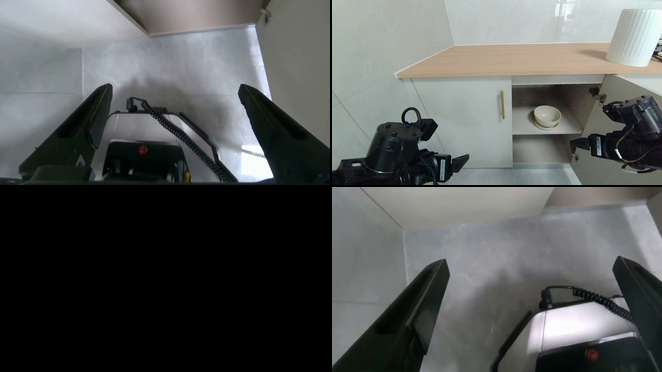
How far is the grey floor at (503,239) from me, looking through this camera?
Answer:
75.1 cm.
Quick one: depth of the spot at pixel (555,208)?
Answer:
63.6 cm.
Measure the straight-line distance from the spot at pixel (639,347) to the grey floor at (503,239).
Answer:
50.2 cm.
Determine whether the spot at pixel (403,198) or the spot at pixel (419,246) is closer to the camera.
Answer:
The spot at pixel (403,198).
Roughly how much farther back than the spot at pixel (344,255) is the spot at pixel (619,332)?
Answer:
8.6 cm.
In this picture, how far from the camera is the spot at pixel (639,347)?
Answer:
50.0 cm.
Say the depth of the spot at pixel (358,295).
Answer:
45.1 cm.
